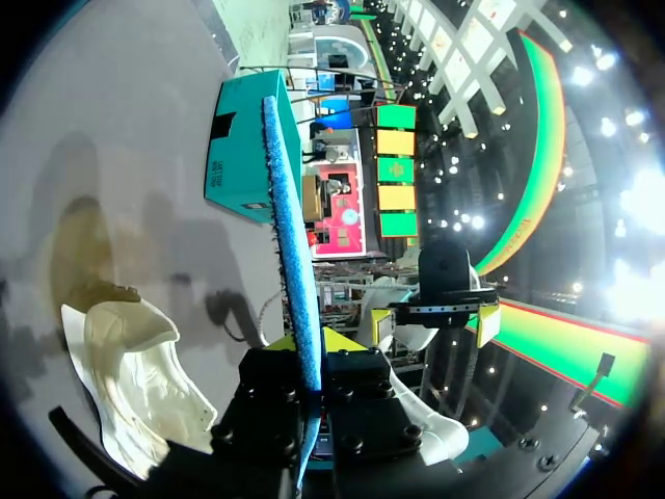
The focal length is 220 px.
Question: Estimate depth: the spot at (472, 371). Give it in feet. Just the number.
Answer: 12.5

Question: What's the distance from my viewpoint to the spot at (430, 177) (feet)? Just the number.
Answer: 19.7

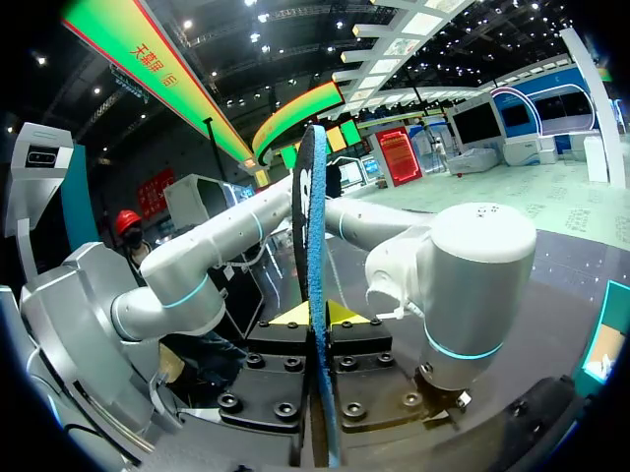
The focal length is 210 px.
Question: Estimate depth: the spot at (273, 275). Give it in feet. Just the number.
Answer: 13.1

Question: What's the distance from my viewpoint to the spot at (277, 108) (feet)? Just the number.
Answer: 25.4

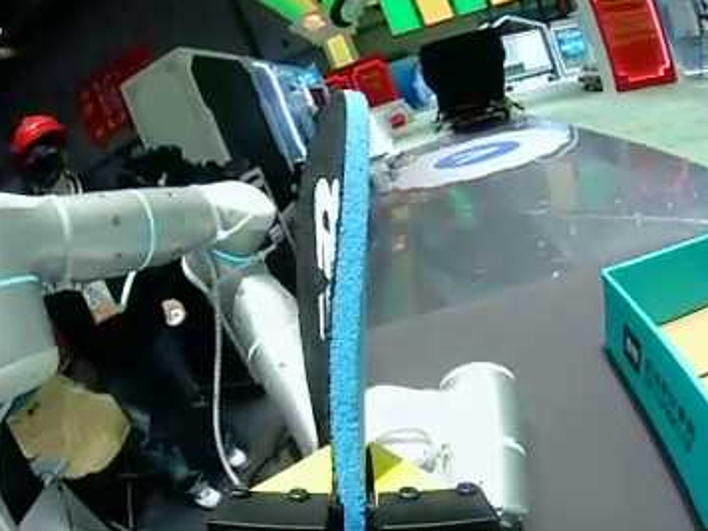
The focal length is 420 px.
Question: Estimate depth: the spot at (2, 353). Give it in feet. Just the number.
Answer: 0.8

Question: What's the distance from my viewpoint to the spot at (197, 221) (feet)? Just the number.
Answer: 1.7

